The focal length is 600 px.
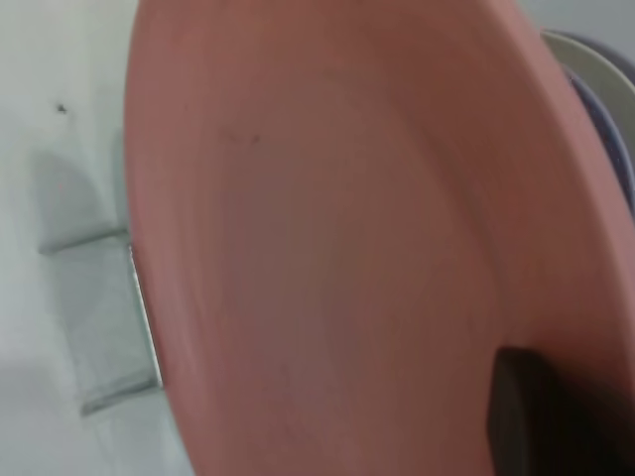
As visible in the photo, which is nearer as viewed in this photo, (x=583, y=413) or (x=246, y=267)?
(x=583, y=413)

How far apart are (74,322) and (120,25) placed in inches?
6.90

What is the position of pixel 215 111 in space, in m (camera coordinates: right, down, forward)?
(-0.032, -0.044, 0.202)

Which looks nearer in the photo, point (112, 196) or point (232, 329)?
point (232, 329)

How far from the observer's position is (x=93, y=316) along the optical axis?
32.3 centimetres

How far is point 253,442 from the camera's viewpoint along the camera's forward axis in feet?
0.788

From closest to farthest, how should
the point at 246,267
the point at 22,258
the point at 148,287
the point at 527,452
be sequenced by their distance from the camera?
the point at 527,452, the point at 246,267, the point at 148,287, the point at 22,258

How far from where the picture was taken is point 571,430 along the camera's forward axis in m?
0.093

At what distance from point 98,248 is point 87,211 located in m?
0.021

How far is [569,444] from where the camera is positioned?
8.9 cm

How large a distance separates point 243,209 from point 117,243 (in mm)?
146

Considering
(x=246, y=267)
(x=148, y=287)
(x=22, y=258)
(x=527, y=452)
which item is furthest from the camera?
(x=22, y=258)

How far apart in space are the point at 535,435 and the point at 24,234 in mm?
284

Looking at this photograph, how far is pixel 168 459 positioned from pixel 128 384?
4.8cm

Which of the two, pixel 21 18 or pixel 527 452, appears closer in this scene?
pixel 527 452

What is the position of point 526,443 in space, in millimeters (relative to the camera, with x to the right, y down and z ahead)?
(32, 30, 91)

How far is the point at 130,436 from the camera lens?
0.325 metres

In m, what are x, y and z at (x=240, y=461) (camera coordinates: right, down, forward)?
(-0.029, 0.088, 0.244)

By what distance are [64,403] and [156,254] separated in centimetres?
11.2

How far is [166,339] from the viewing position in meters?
0.259

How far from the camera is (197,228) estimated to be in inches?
9.38

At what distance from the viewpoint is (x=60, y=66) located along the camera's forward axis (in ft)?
1.094

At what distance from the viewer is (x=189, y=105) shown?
0.208 meters
